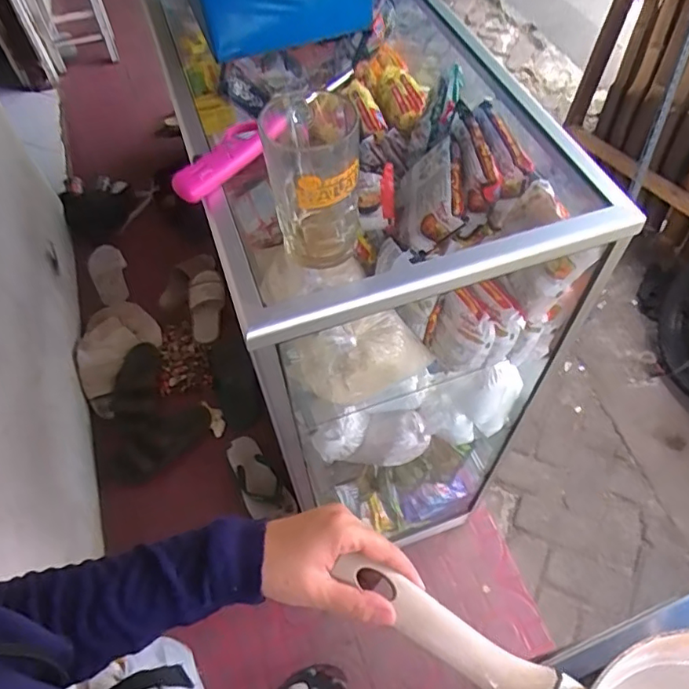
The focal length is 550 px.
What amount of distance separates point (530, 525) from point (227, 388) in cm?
83.1

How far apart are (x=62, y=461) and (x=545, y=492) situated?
1.15m

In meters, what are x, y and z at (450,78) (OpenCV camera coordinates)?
(0.130, -0.329, 0.679)

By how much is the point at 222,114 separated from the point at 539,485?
1.12m

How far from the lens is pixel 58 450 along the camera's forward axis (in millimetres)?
1212

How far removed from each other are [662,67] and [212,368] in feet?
5.14

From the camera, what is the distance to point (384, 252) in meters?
0.62

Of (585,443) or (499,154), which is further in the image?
(585,443)

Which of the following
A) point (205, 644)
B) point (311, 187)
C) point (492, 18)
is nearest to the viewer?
point (311, 187)

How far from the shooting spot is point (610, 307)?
1609 mm

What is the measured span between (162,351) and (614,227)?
49.32 inches

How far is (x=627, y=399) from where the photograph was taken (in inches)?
59.18

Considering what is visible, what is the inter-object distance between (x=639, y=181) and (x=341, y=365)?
1255 mm

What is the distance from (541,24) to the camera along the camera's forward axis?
6.882 ft

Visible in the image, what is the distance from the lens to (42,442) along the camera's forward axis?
1146 millimetres

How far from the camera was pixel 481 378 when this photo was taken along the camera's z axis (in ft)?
2.43

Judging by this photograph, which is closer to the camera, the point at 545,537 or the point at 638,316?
the point at 545,537

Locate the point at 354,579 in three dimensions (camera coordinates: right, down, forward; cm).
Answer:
(0.7, 16.5, 38.6)

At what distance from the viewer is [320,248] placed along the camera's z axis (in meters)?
0.46

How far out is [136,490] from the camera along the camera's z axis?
1343mm

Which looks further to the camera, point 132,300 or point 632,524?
point 132,300

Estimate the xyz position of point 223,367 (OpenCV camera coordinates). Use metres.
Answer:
(-0.324, 0.062, 1.469)

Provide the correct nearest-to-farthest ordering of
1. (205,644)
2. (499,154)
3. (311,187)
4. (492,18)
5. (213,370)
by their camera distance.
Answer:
1. (311,187)
2. (499,154)
3. (205,644)
4. (213,370)
5. (492,18)
